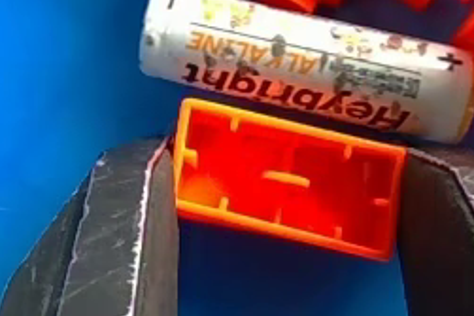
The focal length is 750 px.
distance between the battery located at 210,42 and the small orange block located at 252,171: 1.9 cm
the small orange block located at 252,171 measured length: 2.9 cm
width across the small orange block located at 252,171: 1.4 cm
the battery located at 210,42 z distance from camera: 10.1 cm
